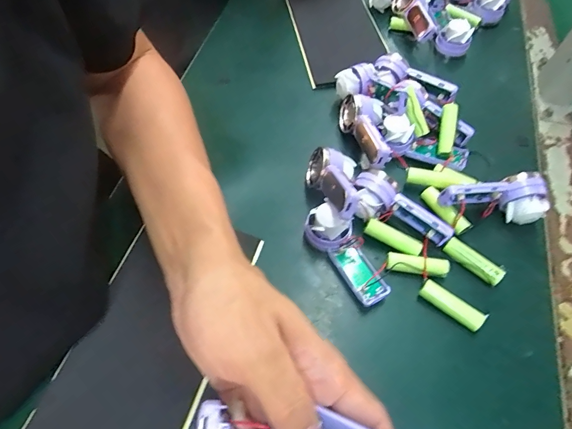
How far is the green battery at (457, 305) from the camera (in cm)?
30.2
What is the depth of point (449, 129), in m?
0.37
